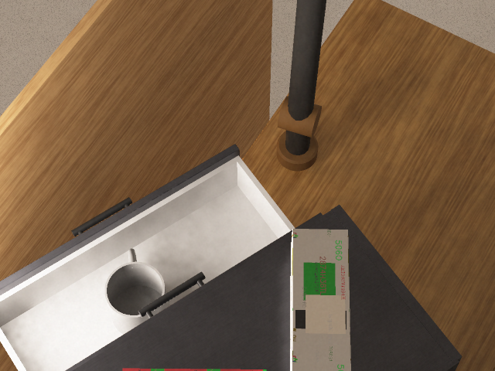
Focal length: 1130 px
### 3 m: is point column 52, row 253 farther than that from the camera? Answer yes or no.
No

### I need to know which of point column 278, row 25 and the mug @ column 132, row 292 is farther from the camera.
Farther: point column 278, row 25

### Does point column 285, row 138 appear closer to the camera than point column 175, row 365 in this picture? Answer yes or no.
No

